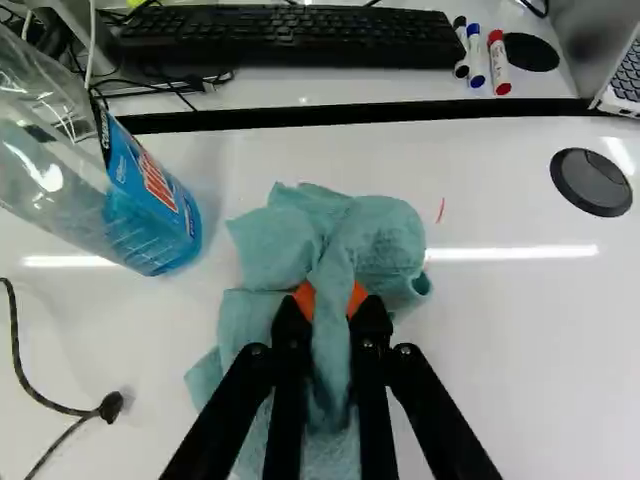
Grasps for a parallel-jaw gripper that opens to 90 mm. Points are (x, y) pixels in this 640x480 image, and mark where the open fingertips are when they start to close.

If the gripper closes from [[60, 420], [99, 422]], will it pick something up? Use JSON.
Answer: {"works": false, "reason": "misses"}

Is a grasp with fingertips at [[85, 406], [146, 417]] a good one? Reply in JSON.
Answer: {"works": true}

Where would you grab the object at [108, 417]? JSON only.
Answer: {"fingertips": [[96, 406], [137, 405]]}

